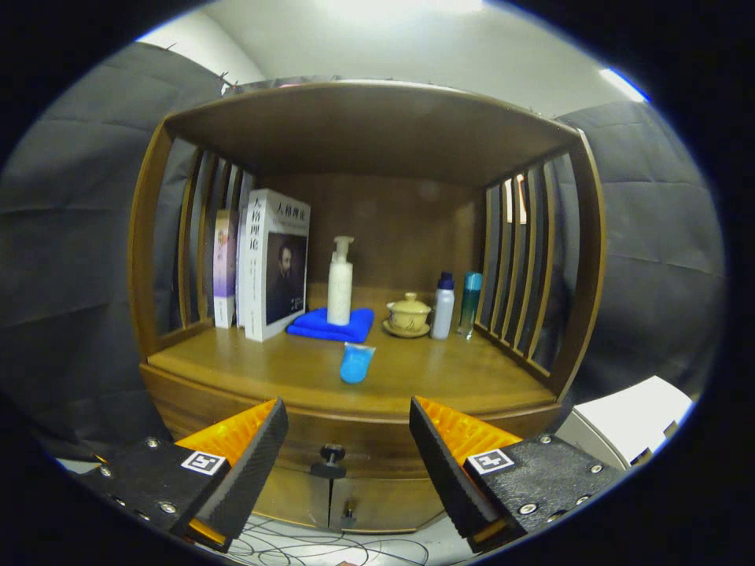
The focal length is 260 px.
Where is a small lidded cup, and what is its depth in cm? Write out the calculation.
Location: (409, 315)
Opposite edges: (388, 313), (428, 316)
Size in the image = sqrt((428 - 388)^2 + (316 - 313)^2) = 40 px
True size ≈ 6.8 cm
Distance from the camera = focal length * true size / size in the image = 260 * 6.8 / 40 = 44.2 cm
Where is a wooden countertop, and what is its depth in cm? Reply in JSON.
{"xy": [458, 377], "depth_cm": 28.5}
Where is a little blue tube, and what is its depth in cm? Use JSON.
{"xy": [355, 363], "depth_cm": 27.8}
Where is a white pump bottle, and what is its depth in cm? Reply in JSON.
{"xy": [340, 283], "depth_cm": 44.4}
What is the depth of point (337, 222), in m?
0.530
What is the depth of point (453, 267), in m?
0.521
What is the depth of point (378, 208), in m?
0.517
